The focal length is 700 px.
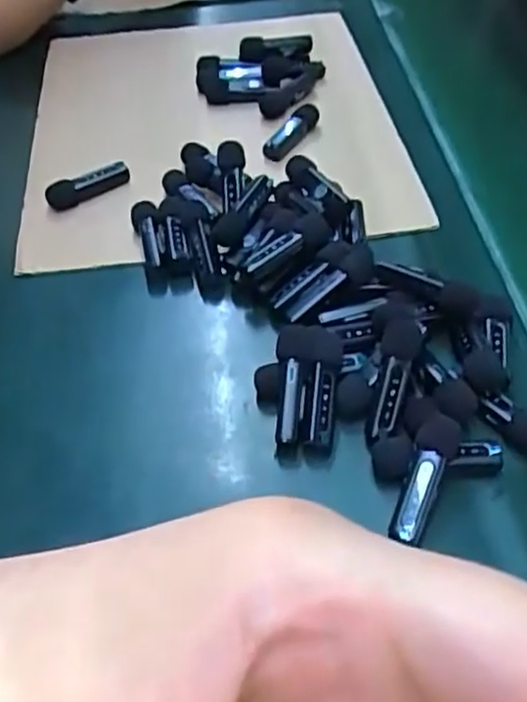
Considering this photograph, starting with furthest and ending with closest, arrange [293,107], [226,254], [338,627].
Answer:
[293,107] > [226,254] > [338,627]

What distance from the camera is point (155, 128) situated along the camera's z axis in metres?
0.72

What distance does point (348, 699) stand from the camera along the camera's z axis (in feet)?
0.26

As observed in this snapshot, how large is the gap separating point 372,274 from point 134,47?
422 mm

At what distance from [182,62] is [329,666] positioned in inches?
27.87

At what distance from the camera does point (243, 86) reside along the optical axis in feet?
1.98

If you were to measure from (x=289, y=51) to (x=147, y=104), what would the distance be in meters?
0.17

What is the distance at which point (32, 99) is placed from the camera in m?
0.64

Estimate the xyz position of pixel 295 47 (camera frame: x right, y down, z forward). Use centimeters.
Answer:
(2.8, -27.0, 61.7)

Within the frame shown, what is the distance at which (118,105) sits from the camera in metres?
0.71

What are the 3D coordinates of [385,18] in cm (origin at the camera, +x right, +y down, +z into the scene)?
(13.1, -36.0, 75.2)

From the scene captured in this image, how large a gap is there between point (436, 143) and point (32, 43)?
42.3 cm

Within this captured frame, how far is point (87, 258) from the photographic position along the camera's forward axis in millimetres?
476

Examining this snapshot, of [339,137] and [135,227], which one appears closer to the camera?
[135,227]

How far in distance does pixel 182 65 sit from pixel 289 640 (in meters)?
0.70

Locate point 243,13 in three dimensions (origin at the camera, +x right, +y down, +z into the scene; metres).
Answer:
(-0.021, -0.366, 0.751)

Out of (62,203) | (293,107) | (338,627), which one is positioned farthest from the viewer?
(293,107)

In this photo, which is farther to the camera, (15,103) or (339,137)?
(15,103)

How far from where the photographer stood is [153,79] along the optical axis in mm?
711

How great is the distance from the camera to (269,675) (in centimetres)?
8.1

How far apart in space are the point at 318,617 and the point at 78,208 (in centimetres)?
48.5

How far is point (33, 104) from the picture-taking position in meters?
0.65

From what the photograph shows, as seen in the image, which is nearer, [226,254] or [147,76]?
[226,254]
